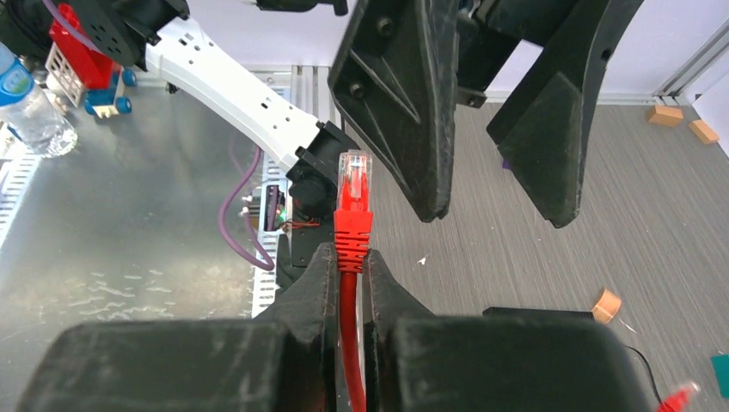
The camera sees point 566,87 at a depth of 6.9 inches.
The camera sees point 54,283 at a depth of 18.7 inches.
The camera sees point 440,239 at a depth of 21.7 inches.
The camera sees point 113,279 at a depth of 19.1 inches.
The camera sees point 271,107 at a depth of 16.6 inches.
